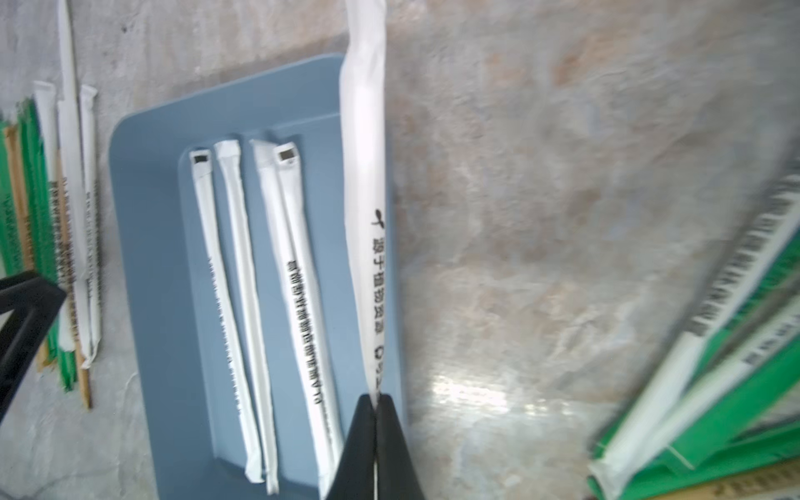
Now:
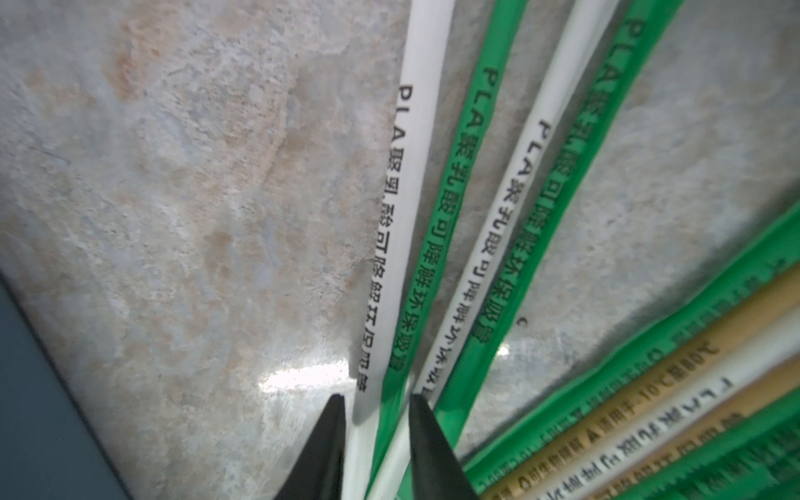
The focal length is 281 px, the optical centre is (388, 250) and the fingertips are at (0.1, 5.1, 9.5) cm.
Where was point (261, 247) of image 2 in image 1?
[624, 210]
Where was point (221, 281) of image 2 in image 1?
[574, 226]
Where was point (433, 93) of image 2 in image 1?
out of view
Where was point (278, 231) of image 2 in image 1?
[645, 201]
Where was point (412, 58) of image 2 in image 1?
out of view
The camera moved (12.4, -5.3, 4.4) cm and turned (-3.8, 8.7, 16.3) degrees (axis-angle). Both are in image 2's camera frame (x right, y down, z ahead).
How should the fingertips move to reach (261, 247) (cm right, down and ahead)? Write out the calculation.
Match in image 1: (624, 210)
Lens distortion: small
With the camera's turn undone = (624, 210) rotated by (3.8, -8.7, -16.3) degrees = (542, 142)
Parallax in x = 542 - 261 = 281 px
Pixels from centre = 542 - 388 = 154 px
Depth = (focal length * move right - pixels from centre * move ahead) / parallax = (281 * 12.4 - 154 * 4.4) / 281 = (3484.4 - 677.6) / 281 = 2806.8 / 281 = 10.0 cm
Right of the camera = (x - centre x) * depth / focal length = (261 - 388) * 10.0 / 281 = -4.5 cm
Down from the camera = (y - centre y) * depth / focal length = (247 - 250) * 10.0 / 281 = -0.1 cm
From the fingertips = (right, down, depth) - fingertips = (-4.5, -0.1, 10.0) - (0.1, 5.1, 9.5) = (-4.6, -5.2, 0.5) cm
Is that point where the fingertips would close? no
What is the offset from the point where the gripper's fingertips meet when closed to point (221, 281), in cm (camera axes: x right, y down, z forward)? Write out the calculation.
Match in image 1: (574, 226)
Lens distortion: small
With the camera's turn undone = (574, 226) rotated by (3.8, -8.7, -16.3) degrees = (505, 168)
Parallax in x = 505 - 221 = 284 px
Pixels from centre = 505 - 388 = 117 px
Depth = (focal length * move right - pixels from centre * move ahead) / parallax = (281 * 12.4 - 117 * 4.4) / 284 = (3484.4 - 514.8) / 284 = 2969.6 / 284 = 10.5 cm
Right of the camera = (x - centre x) * depth / focal length = (221 - 388) * 10.5 / 281 = -6.2 cm
Down from the camera = (y - centre y) * depth / focal length = (281 - 250) * 10.5 / 281 = 1.2 cm
From the fingertips = (right, down, depth) - fingertips = (-6.2, 1.2, 10.5) - (0.1, 5.1, 9.5) = (-6.3, -3.9, 1.0) cm
Is that point where the fingertips would close? no
